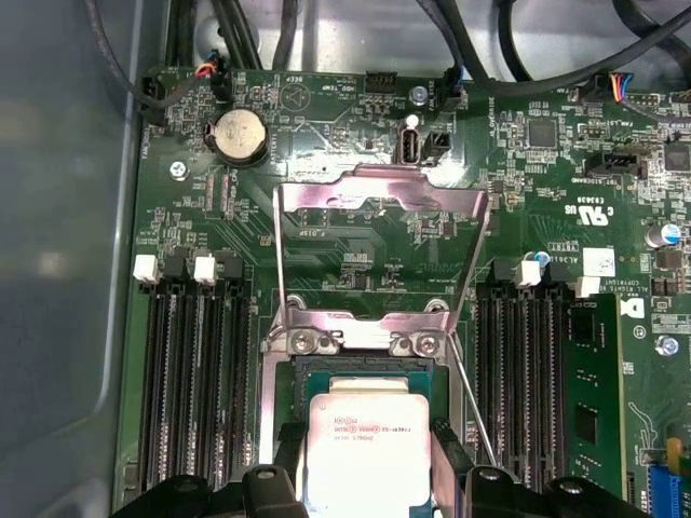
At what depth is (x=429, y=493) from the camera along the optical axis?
0.15 meters

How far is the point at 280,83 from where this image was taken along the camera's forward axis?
17.4cm

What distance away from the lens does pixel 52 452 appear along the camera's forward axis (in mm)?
124

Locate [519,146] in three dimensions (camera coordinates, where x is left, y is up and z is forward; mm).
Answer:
(-73, 48, 176)

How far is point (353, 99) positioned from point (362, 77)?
11 mm

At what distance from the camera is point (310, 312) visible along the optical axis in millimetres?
161

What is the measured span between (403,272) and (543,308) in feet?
0.18

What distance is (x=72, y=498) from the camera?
135 mm

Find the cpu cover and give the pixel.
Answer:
(378, 187)

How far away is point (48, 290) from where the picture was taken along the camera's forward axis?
0.12 meters

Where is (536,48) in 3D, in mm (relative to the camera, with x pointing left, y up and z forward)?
(-88, 99, 195)

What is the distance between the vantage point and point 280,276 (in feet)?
0.53

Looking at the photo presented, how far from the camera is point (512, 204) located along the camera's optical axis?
172 mm

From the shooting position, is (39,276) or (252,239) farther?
(252,239)

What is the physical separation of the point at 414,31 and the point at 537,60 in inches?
2.28

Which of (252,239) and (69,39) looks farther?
(252,239)

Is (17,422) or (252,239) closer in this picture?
(17,422)

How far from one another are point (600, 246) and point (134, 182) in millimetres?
188
